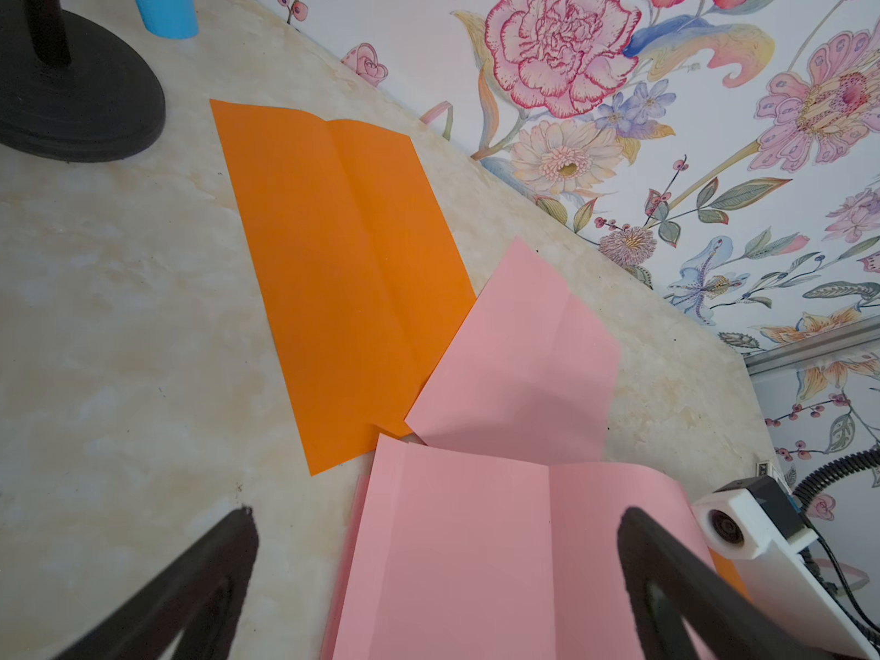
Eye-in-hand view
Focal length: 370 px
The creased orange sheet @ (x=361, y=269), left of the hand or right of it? left
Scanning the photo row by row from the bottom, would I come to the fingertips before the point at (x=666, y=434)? yes
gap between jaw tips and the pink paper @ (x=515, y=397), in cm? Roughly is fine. 28
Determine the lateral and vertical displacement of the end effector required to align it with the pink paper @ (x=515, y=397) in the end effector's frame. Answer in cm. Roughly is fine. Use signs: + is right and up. 8, -14
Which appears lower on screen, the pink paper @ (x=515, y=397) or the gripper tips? the gripper tips
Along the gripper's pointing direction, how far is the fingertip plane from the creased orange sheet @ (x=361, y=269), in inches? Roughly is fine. 10
